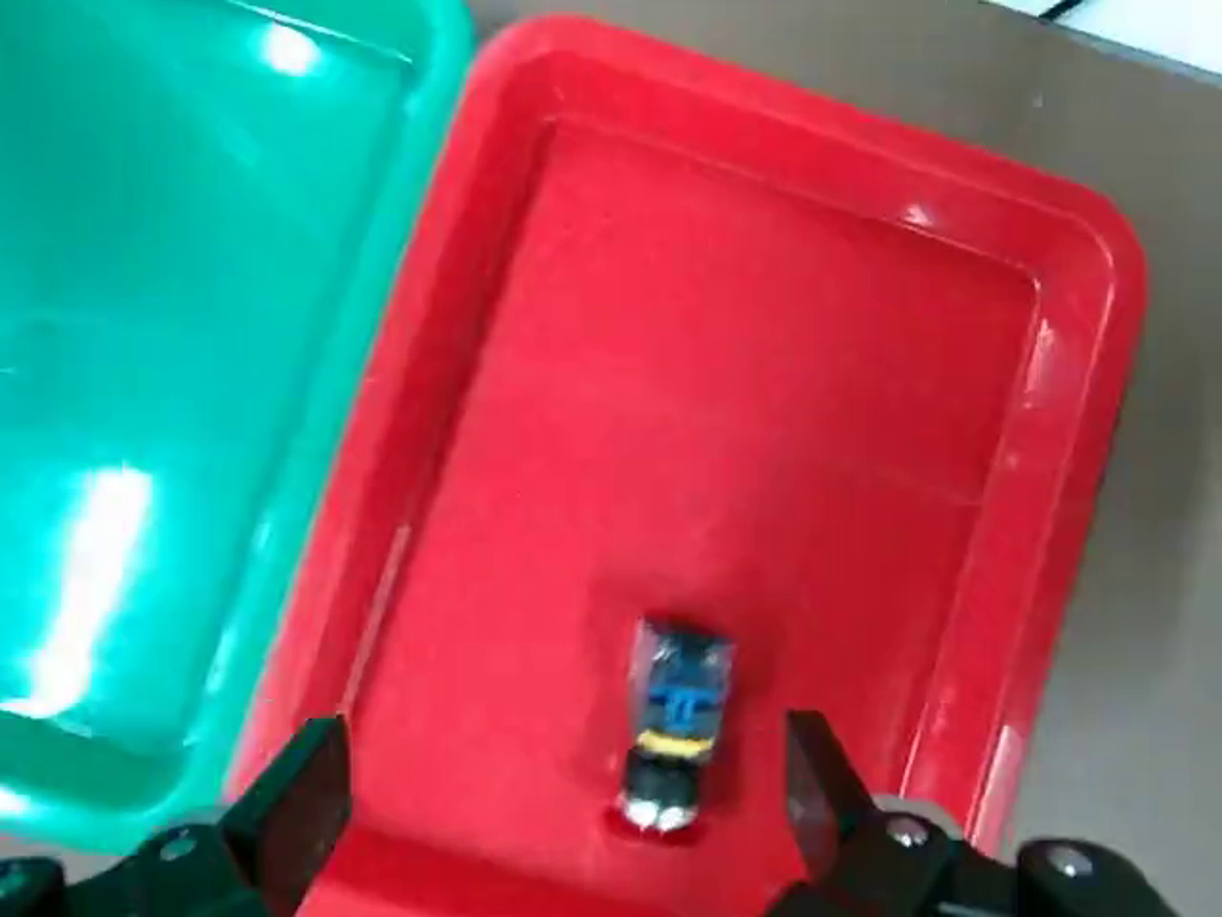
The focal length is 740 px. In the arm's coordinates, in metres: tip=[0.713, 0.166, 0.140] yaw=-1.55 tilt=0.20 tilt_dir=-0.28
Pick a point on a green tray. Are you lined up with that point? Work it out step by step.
Green tray: at (214, 161)
Going straight down, the gripper lands at: (572, 631)
Gap right in the picture ≈ -0.139 m
Gap up in the picture ≈ 0.184 m
Picture right, in the arm's axes = (cos(yaw), sin(yaw)) = (cos(-1.55), sin(-1.55)) = (0.021, -1.000)
Picture up, in the arm's axes = (-sin(yaw), cos(yaw)) = (1.000, 0.021)
Move = gap right × picture right + gap up × picture up = -0.139 × (0.021, -1.000) + 0.184 × (1.000, 0.021) = (0.181, 0.143) m
Goal = tip + move = (0.713, 0.166) + (0.181, 0.143) = (0.894, 0.309) m
Length of the move = √(0.181² + 0.143²) = 0.231 m
Lined up (within 0.02 m)? 0.231 ≥ 0.02, so no
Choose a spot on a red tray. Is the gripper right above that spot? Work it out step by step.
Red tray: at (745, 352)
Going straight down, the gripper lands at: (572, 631)
Gap right in the picture ≈ 0.069 m
Gap up in the picture ≈ 0.108 m
Picture right, in the arm's axes = (cos(yaw), sin(yaw)) = (cos(-1.55), sin(-1.55)) = (0.021, -1.000)
Picture up, in the arm's axes = (-sin(yaw), cos(yaw)) = (1.000, 0.021)
Move = gap right × picture right + gap up × picture up = 0.069 × (0.021, -1.000) + 0.108 × (1.000, 0.021) = (0.109, -0.067) m
Goal = tip + move = (0.713, 0.166) + (0.109, -0.067) = (0.822, 0.099) m
Length of the move = √(0.109² + (-0.067)²) = 0.128 m
Lined up (within 0.02 m)? 0.128 ≥ 0.02, so no
